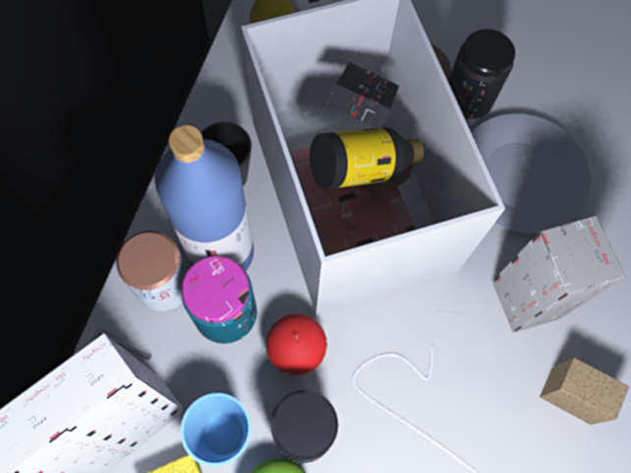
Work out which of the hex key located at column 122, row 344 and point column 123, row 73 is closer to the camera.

hex key located at column 122, row 344

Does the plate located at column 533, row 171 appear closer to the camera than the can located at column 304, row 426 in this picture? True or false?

false

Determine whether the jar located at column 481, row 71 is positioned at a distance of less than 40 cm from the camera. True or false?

false

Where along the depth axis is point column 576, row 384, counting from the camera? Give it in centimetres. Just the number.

77.9

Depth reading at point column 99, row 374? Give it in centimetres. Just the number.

57.7

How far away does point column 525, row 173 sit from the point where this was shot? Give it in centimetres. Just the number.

95.1

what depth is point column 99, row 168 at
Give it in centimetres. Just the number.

149.5

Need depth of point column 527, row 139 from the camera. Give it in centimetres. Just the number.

96.8

